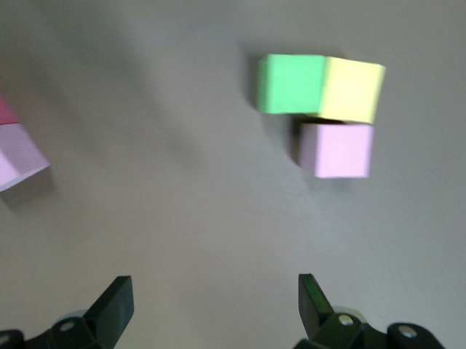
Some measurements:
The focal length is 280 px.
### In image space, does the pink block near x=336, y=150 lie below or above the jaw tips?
above

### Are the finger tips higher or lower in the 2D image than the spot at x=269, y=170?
lower

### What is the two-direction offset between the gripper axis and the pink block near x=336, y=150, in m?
right: 0.126 metres and up: 0.069 metres

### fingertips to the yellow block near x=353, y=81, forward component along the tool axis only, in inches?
roughly 6.1 inches

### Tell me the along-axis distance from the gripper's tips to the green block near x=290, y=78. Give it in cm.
roughly 14.9 centimetres

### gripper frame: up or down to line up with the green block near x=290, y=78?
up

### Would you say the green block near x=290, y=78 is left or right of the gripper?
right

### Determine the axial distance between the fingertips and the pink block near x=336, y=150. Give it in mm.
roughly 160 millimetres

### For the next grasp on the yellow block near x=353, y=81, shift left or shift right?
right

